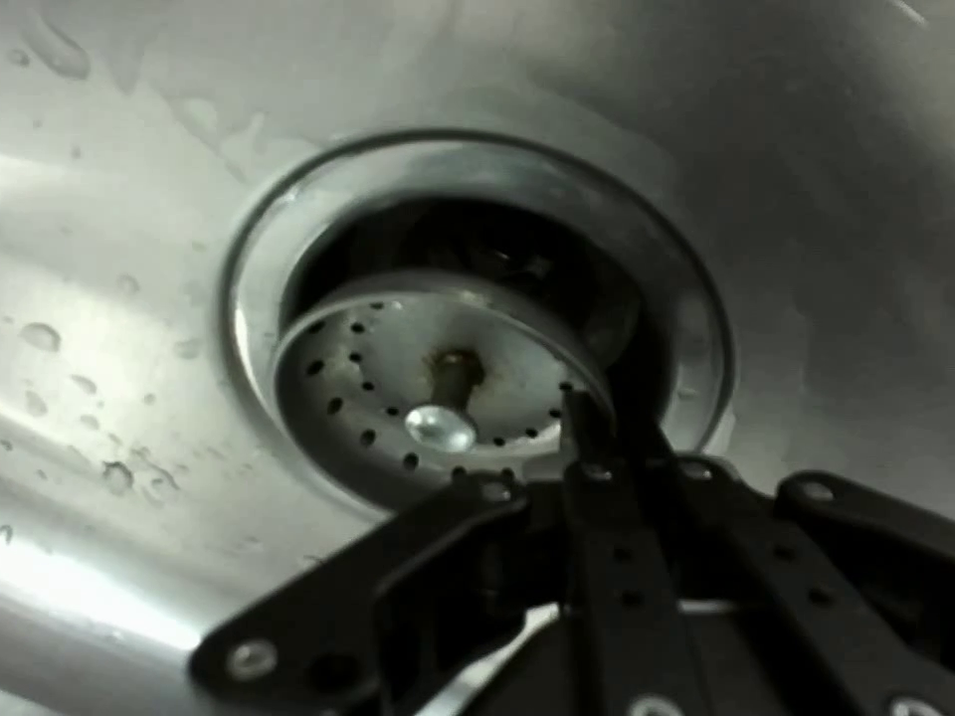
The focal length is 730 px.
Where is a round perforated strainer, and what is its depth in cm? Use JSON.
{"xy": [425, 364], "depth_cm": 16.8}
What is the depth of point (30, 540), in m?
0.202
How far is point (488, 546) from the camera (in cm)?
11.4
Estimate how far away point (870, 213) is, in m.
0.126
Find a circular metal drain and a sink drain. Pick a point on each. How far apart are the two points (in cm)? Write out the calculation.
Circular metal drain: pixel (451, 167), depth ~ 13.7 cm
Sink drain: pixel (465, 281), depth ~ 15.0 cm
Difference across the image ~ 2.0 cm
Depth difference = 15.0 - 13.7 = 1.3 cm
Total distance = sqrt(difference across the image**2 + depth difference**2) = sqrt(2.0**2 + 1.3**2) = 2.4 cm
